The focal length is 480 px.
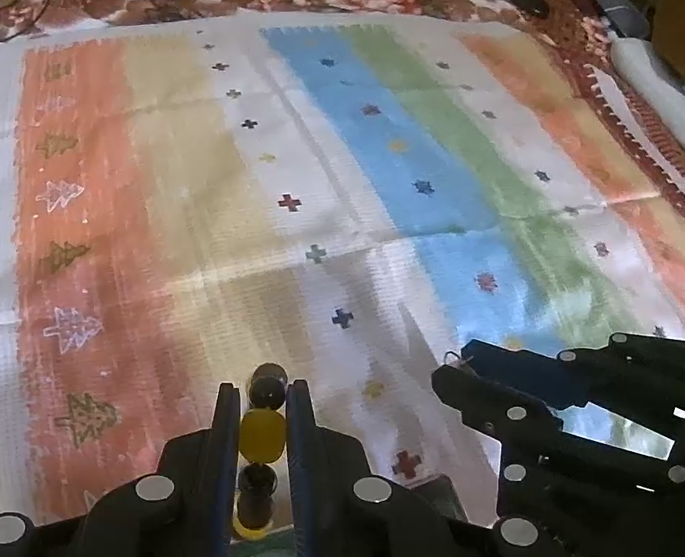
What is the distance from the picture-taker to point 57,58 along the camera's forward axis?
46.0 cm

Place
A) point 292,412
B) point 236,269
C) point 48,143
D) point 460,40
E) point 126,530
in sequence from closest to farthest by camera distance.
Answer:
1. point 126,530
2. point 292,412
3. point 236,269
4. point 48,143
5. point 460,40

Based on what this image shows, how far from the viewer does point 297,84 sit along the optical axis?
0.52 metres

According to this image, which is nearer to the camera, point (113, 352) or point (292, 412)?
point (292, 412)

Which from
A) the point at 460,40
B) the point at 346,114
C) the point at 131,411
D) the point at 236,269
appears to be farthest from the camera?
the point at 460,40

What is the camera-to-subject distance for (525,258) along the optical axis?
1.446ft

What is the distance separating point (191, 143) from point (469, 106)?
0.37 m

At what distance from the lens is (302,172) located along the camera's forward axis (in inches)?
16.88

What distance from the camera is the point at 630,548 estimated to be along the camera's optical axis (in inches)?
3.52

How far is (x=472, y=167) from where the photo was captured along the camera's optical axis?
19.89 inches

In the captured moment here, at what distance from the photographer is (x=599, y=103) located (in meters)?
0.73

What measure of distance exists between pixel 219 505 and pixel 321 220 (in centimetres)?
33.4

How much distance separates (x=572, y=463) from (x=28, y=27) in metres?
0.74

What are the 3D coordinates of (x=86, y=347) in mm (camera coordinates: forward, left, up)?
(288, 171, -48)

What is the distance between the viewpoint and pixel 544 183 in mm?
529

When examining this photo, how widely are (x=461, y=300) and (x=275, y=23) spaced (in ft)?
1.57

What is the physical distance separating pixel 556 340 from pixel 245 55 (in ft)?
1.54

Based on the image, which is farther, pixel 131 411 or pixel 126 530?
pixel 131 411

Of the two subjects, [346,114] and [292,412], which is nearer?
[292,412]

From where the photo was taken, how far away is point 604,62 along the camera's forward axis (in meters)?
0.86

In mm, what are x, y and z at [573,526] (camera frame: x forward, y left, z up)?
(105, -64, -64)

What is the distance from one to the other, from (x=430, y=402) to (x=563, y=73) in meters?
0.71

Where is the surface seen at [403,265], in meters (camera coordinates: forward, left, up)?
(0.391, -0.050, 0.011)
